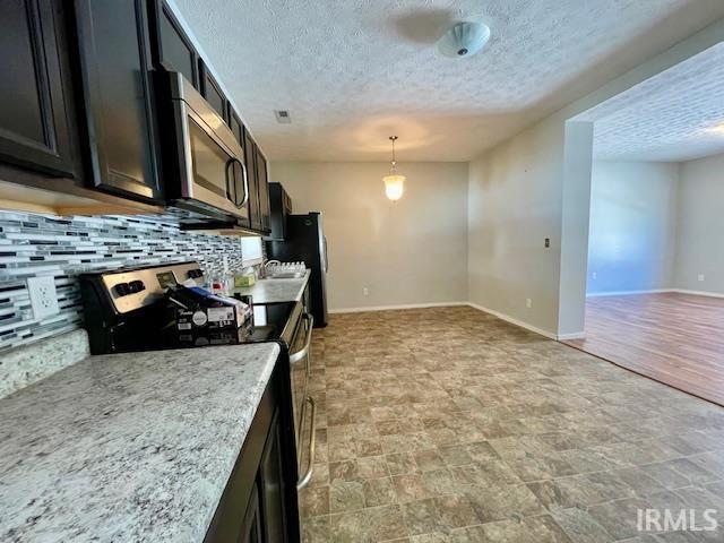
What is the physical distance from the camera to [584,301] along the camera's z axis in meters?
3.33

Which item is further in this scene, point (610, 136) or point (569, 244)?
point (610, 136)

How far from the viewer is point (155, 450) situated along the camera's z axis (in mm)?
499

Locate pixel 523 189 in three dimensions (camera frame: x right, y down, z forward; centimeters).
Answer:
(205, -104, 380)

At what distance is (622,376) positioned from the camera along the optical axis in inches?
96.2

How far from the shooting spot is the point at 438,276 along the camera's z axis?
207 inches

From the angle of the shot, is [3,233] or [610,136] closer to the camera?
[3,233]

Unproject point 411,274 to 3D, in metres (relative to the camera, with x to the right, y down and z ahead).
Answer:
(0.85, 0.05, 5.18)

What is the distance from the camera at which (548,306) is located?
3436 mm

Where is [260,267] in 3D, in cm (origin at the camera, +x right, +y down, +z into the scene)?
(-122, -5, 358)

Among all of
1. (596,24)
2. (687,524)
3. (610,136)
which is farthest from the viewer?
(610,136)

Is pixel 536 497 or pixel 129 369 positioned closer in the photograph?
pixel 129 369

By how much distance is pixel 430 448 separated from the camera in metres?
1.68

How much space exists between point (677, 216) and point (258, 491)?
838 cm

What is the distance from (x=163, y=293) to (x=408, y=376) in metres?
1.99

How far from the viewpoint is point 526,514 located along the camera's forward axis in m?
1.28

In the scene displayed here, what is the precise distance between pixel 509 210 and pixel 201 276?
12.7 feet

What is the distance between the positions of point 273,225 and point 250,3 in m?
2.16

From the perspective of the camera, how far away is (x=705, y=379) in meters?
2.34

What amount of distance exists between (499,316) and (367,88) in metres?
3.50

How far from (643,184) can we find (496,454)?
680 cm

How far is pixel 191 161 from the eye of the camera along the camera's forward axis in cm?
96

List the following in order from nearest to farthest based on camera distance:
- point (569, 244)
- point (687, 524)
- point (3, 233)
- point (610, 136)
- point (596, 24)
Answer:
1. point (3, 233)
2. point (687, 524)
3. point (596, 24)
4. point (569, 244)
5. point (610, 136)
